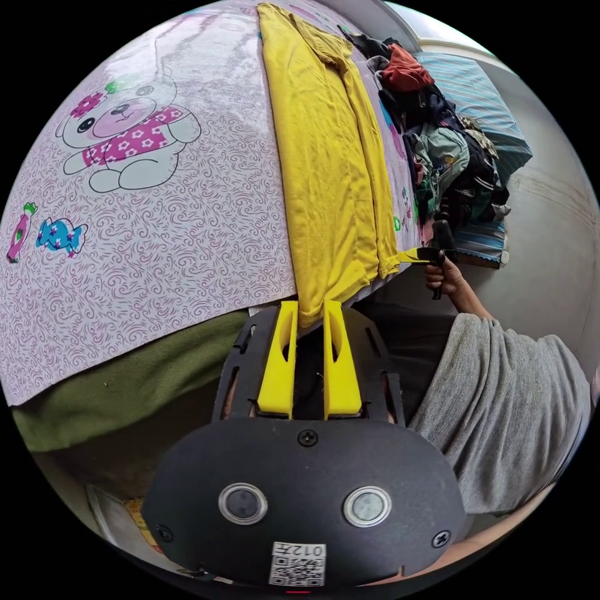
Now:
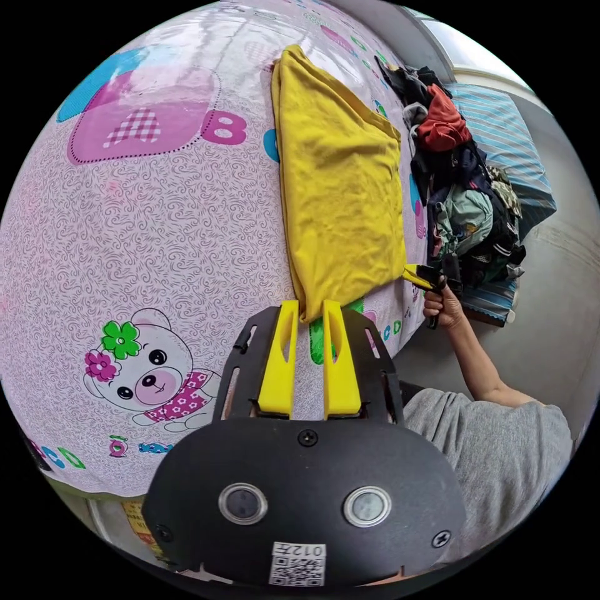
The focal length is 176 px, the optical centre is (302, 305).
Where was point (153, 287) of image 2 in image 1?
moved
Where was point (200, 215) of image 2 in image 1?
moved
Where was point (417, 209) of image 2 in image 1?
[393, 130]
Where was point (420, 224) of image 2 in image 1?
[399, 146]
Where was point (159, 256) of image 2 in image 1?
moved
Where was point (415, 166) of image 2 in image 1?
[384, 95]
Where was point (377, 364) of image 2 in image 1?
on the gripper
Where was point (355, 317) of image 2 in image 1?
on the gripper
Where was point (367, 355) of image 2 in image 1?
on the gripper
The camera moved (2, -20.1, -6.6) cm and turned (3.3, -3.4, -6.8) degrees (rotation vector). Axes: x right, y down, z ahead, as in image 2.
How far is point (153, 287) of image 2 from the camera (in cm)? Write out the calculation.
Match in image 1: it moved, so can't triangulate
Depth by eye ≈ 9.5 cm
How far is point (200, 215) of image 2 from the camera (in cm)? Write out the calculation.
Match in image 1: it moved, so can't triangulate
Depth by eye ≈ 10.5 cm
